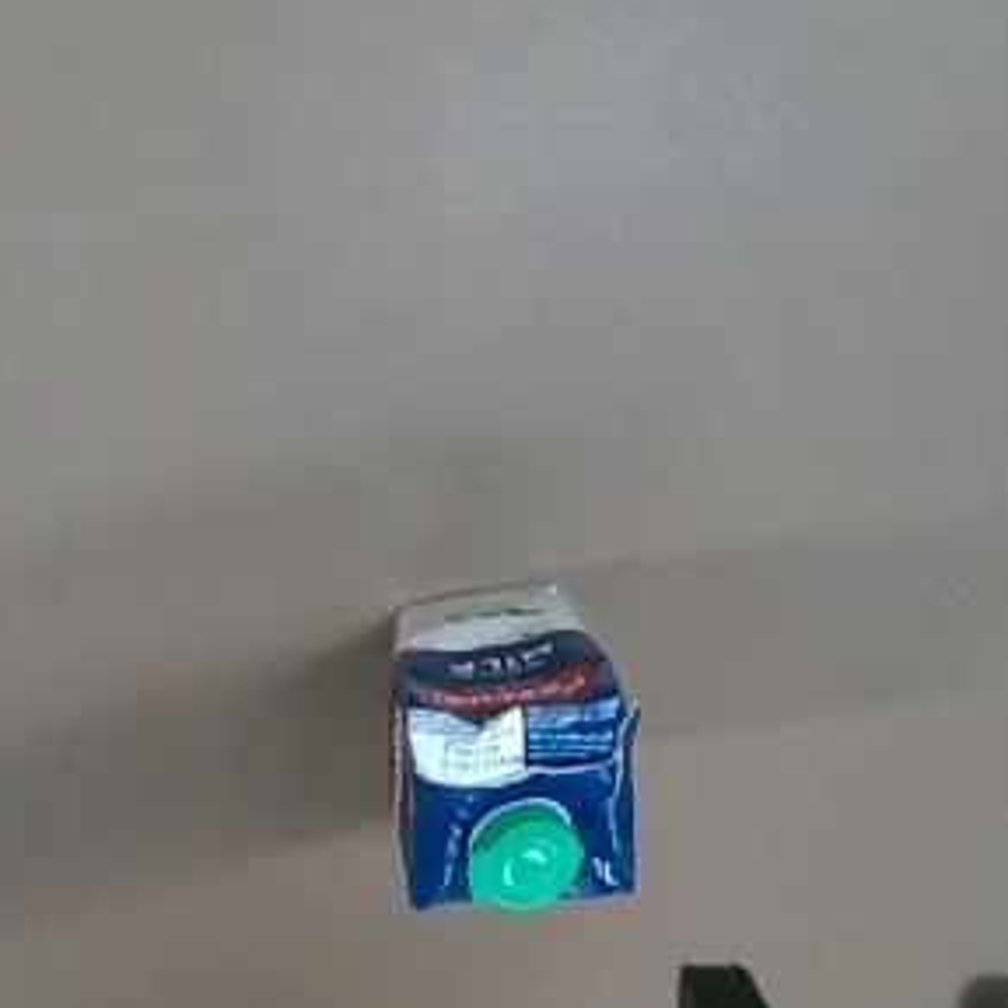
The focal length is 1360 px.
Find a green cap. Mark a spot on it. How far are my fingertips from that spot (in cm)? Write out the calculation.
Where the fingertips would meet: at (279, 992), depth: about 16.4 cm
Green cap: at (526, 859), depth: about 40.1 cm
Forward = object depth - fingertip depth = 40.1 - 16.4 = 23.7 cm
Right of the fingertips: about 5.8 cm
Down from the fingertips: about 4.7 cm
Straight-line distance = sqrt(forward^2 + right^2 + down^2) = sqrt(23.7^2 + 5.8^2 + 4.7^2) = 24.8 cm
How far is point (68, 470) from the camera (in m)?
0.594
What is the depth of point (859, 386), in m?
0.572
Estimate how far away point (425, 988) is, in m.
0.626
